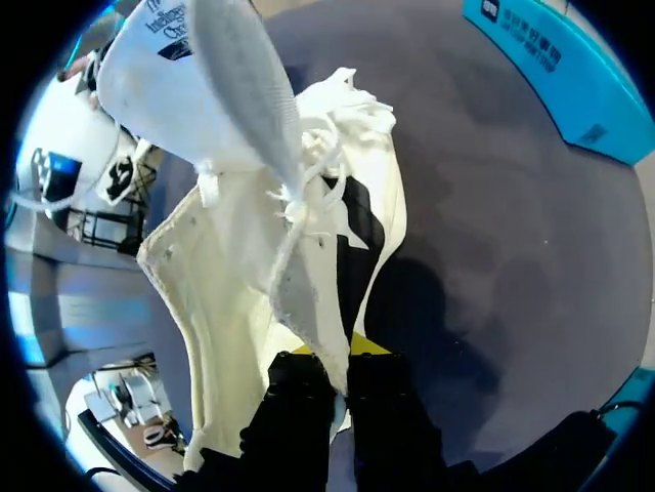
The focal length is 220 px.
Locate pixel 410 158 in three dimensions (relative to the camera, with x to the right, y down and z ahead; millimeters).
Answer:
(61, -83, 172)

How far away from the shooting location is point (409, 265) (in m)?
0.164

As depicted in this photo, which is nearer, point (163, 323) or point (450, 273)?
point (450, 273)

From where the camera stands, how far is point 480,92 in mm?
158

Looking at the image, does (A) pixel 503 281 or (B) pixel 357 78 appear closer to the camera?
(A) pixel 503 281

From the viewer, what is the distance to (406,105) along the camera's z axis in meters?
0.178

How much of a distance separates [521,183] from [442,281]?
0.414 feet

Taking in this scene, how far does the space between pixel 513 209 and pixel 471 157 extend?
0.061 m

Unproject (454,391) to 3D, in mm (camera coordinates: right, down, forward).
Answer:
(99, 121, 140)

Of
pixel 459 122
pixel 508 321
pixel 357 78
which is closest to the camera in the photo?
pixel 508 321

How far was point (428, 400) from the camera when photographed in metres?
0.145

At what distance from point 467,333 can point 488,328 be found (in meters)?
0.021

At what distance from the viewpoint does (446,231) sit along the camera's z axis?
159 millimetres

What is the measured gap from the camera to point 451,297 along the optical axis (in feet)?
0.501

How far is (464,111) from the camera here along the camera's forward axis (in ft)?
0.533

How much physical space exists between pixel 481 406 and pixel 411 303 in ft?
0.430

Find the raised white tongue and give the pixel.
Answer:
(241, 83)

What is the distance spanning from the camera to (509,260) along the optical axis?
0.142 m
